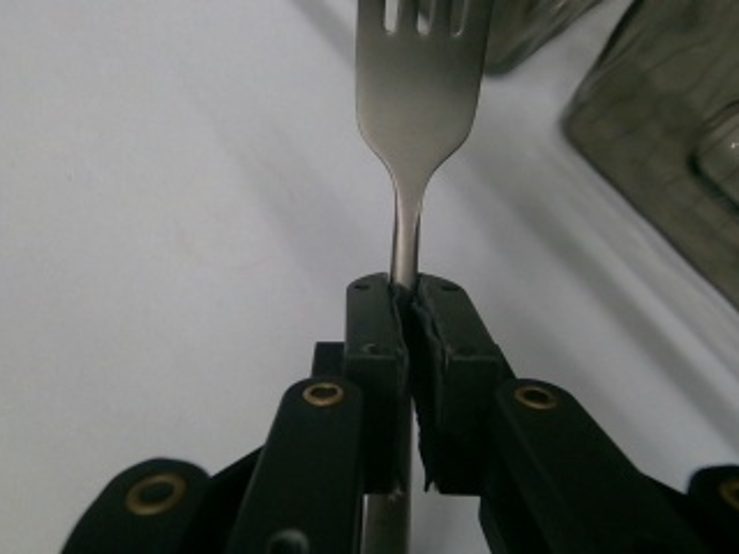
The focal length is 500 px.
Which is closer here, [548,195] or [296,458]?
[296,458]

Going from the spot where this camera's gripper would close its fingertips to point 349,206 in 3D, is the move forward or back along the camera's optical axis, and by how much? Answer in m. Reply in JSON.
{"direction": "forward", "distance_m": 0.047}

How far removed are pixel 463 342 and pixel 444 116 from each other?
3.7cm

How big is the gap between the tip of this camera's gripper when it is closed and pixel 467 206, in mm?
61

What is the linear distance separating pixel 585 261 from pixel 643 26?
0.216 ft

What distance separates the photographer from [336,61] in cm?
17.0

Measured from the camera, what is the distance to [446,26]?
0.082 meters

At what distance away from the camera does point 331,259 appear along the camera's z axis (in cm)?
15.7

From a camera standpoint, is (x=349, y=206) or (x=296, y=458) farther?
(x=349, y=206)

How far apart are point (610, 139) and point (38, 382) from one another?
7.37 inches

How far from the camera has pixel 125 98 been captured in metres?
0.170

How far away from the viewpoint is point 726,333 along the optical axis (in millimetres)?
149

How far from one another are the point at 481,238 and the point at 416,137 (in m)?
0.079

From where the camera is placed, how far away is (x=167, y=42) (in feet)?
0.571

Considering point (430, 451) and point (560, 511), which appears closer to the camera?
point (560, 511)

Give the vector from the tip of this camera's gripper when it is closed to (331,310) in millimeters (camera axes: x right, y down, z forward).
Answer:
(-16, 4, 41)

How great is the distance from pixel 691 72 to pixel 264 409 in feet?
0.450

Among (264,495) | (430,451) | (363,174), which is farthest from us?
(363,174)

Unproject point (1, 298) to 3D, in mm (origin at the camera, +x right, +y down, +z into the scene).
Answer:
(-120, 7, 158)

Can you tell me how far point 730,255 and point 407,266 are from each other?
10.3cm

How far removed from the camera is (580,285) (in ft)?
0.503

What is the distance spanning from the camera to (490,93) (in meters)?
0.166

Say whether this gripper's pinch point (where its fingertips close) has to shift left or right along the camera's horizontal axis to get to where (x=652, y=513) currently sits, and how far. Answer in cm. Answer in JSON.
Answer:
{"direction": "right", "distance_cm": 2.3}

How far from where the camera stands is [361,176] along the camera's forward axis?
0.531 ft

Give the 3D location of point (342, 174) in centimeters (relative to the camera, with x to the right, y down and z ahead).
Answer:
(-0.9, -3.3, 16.2)

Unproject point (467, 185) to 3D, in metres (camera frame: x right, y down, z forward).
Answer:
(0.031, -0.029, 0.160)

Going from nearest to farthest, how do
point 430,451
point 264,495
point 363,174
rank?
point 264,495
point 430,451
point 363,174
